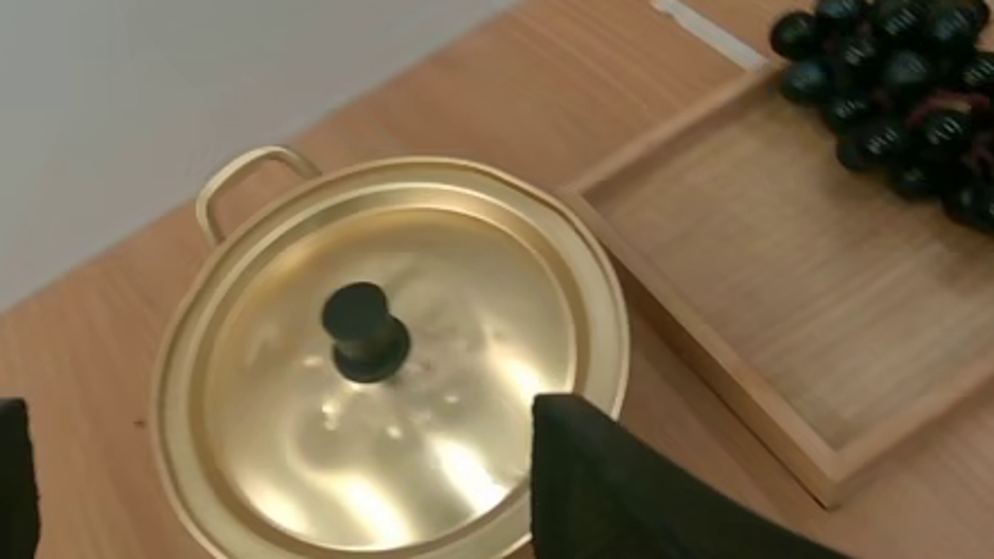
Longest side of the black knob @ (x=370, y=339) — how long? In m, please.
0.032 m
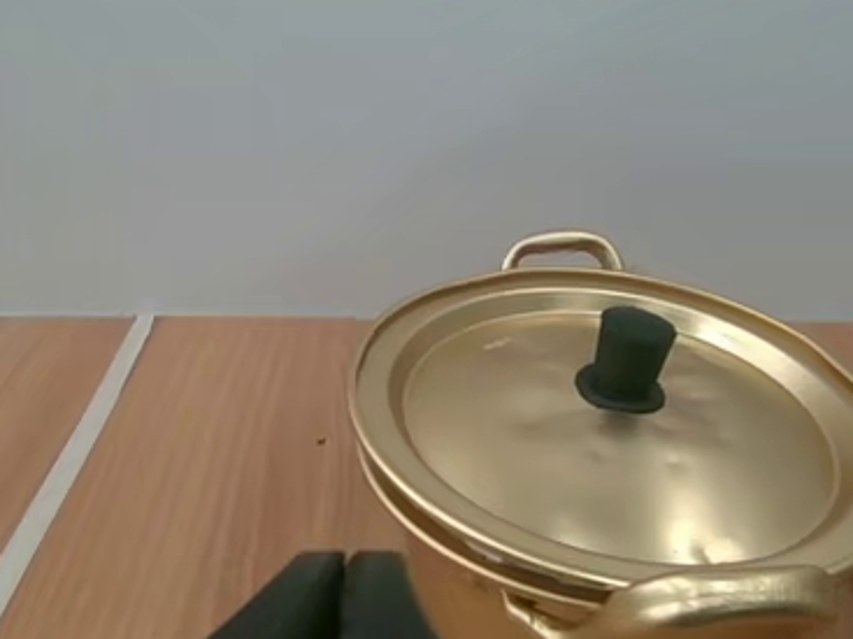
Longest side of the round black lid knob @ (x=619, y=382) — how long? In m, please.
0.031 m
